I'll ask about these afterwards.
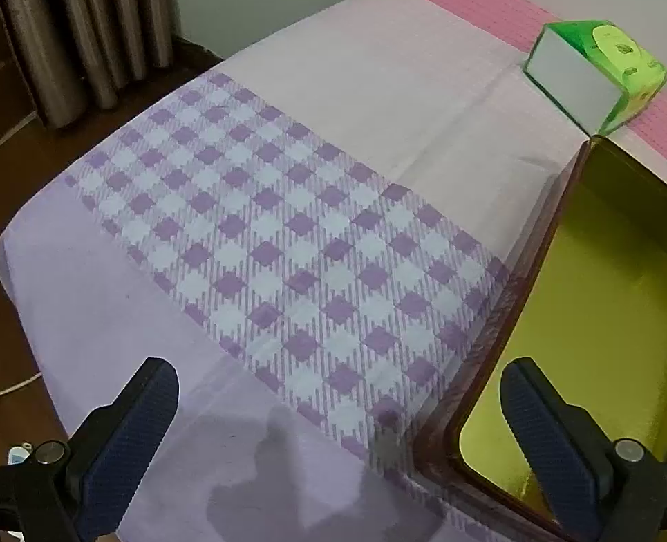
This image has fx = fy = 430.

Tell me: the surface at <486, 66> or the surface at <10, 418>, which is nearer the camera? That's the surface at <486, 66>.
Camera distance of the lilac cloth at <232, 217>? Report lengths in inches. It's roughly 9.2in from the lens.
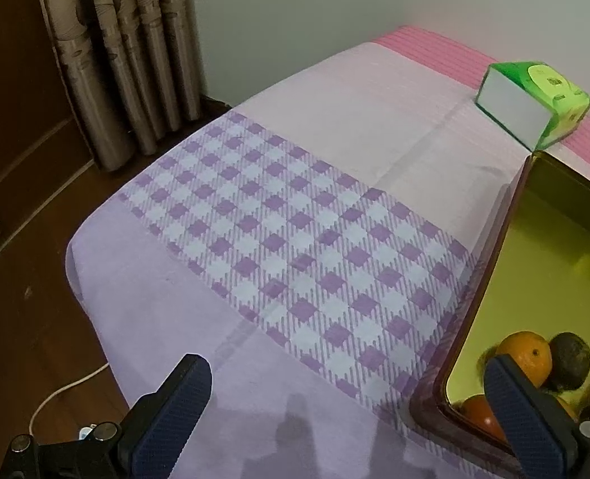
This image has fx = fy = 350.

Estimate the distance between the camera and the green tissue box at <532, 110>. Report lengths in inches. That's 11.1in.
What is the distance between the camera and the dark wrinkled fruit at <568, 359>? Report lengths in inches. That's 6.1in.
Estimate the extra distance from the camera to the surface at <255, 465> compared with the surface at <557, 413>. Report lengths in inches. The gap is 4.0in.
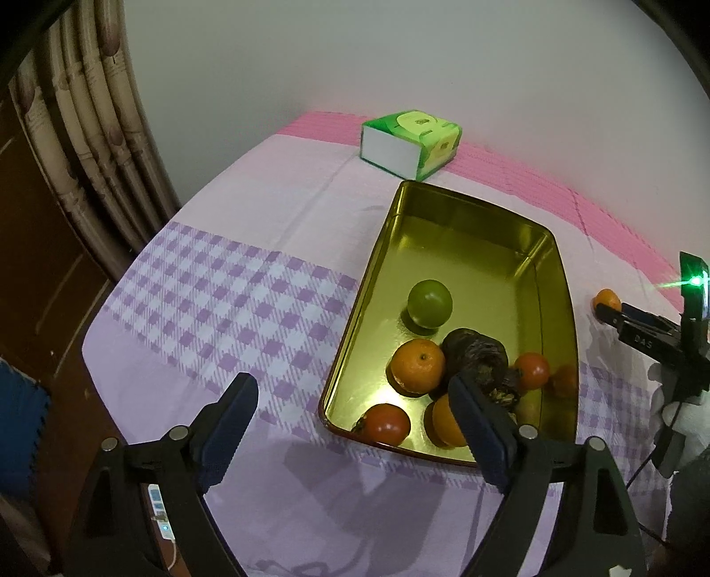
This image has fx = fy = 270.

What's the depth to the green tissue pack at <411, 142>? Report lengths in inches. The depth is 11.4in.
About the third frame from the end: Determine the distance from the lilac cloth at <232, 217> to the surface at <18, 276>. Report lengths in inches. 5.4in or so.
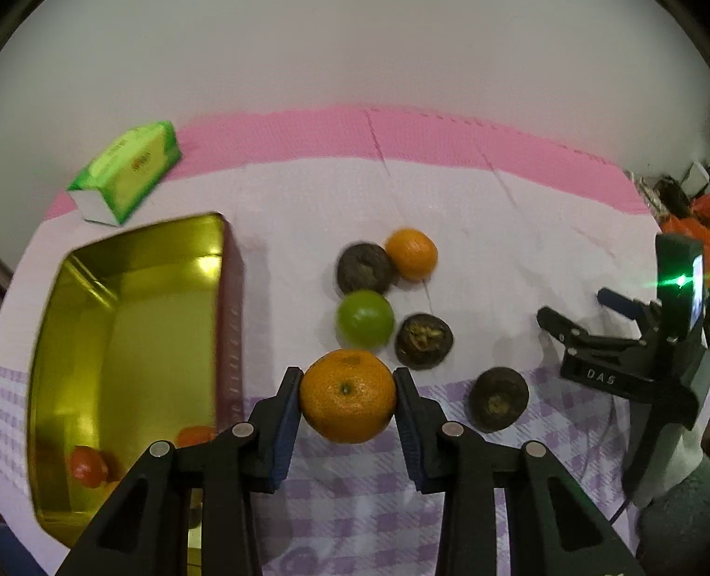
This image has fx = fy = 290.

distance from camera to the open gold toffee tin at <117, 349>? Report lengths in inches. Estimated at 6.5in.
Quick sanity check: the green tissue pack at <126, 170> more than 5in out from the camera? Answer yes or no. Yes.
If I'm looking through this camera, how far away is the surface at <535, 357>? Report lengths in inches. The depth is 7.4in.
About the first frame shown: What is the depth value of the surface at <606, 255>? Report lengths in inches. About 9.9in from the camera.
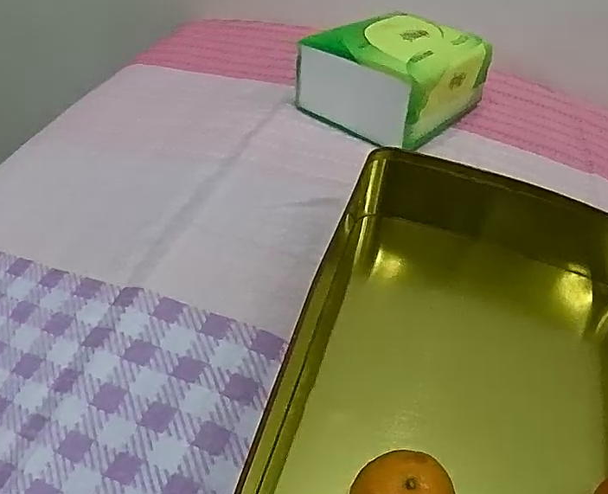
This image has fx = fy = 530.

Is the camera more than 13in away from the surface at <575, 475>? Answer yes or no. No.
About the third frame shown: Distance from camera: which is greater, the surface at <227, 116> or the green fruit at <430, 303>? That's the surface at <227, 116>.
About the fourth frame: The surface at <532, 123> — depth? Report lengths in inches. 15.1in, roughly.
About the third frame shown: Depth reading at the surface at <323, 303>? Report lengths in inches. I'd say 8.9in.
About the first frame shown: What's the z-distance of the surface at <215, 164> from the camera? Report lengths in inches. Maybe 9.8in.
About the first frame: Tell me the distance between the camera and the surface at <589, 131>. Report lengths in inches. Maybe 12.0in.
